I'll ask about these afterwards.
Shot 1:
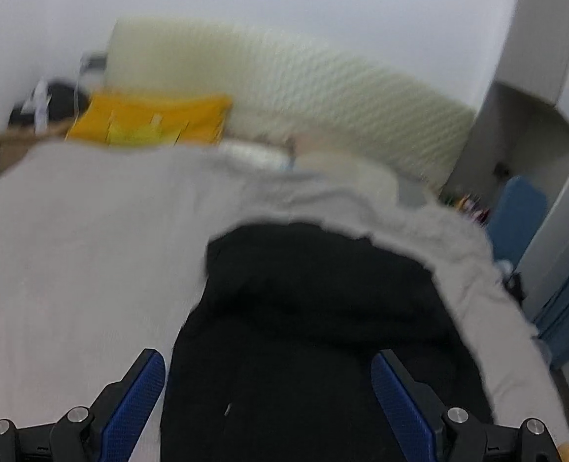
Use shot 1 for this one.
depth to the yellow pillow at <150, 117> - 1.090 metres
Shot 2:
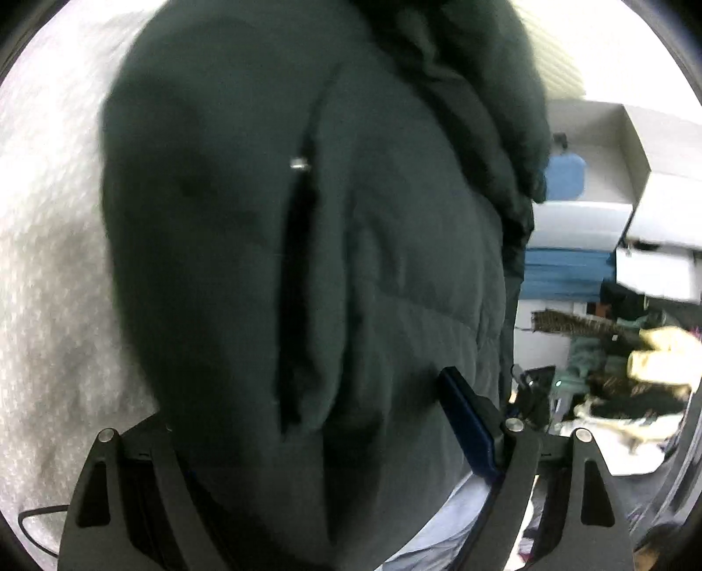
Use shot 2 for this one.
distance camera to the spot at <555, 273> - 1.668 metres
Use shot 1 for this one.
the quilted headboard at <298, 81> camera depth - 1.216 metres
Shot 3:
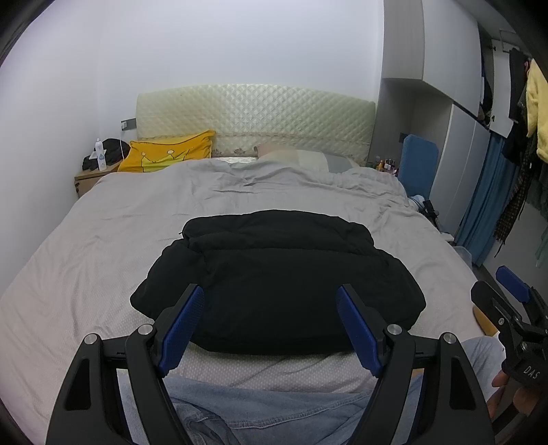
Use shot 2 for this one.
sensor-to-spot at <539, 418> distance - 0.296 metres
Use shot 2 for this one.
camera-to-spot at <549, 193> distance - 1.066 metres
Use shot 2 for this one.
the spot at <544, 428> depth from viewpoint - 0.295 metres
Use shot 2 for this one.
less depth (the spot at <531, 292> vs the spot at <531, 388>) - The spot at <531, 388>
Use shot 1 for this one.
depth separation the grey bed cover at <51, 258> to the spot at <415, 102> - 0.750 metres
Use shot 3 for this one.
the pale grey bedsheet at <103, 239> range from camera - 0.569 metres
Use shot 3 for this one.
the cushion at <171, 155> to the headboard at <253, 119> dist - 0.594 metres
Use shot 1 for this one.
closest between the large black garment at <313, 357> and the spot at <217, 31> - The large black garment at <313, 357>
